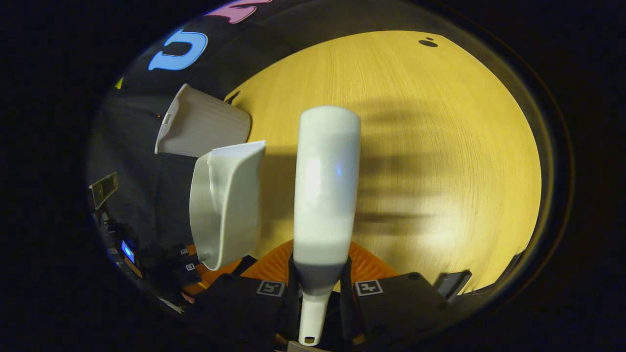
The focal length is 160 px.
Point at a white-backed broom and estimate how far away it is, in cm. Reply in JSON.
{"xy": [325, 186], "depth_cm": 8.6}
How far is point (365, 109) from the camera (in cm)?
25.5
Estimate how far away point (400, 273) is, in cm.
17.7
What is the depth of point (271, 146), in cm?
36.5
